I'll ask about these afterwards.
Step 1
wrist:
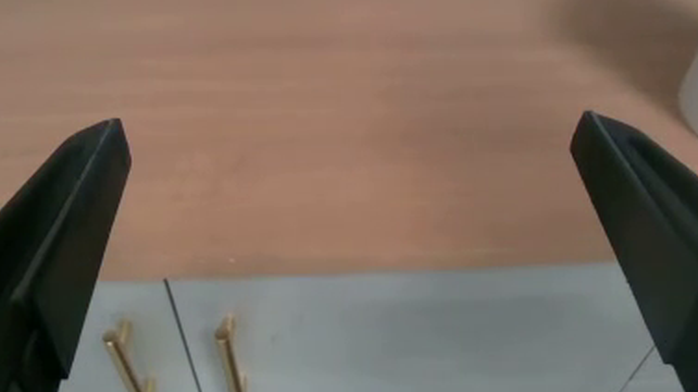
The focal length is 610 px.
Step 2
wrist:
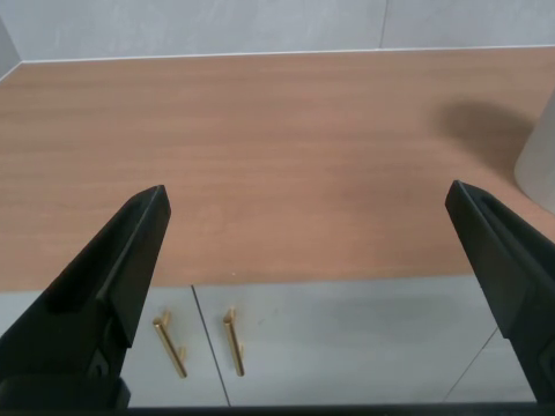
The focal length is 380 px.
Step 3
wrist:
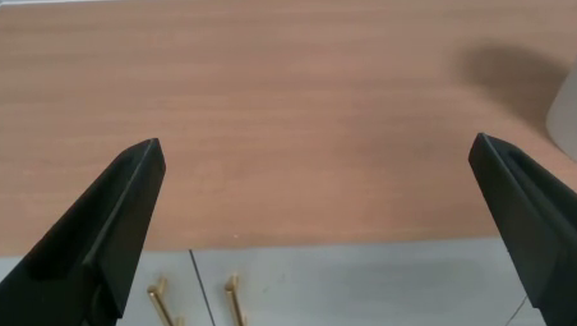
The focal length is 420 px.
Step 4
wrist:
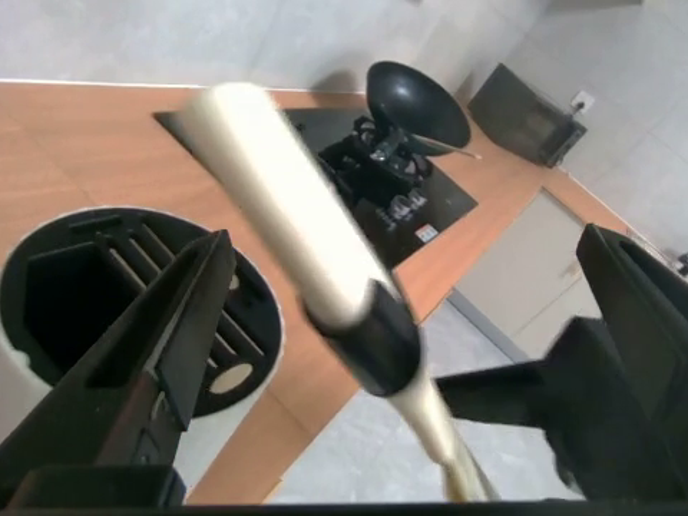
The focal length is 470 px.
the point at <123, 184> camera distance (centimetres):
57.5
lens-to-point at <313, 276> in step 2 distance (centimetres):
36.0
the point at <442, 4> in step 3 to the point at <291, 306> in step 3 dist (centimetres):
60.1
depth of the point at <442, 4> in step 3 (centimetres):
75.3
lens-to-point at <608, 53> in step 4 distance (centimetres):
179.4
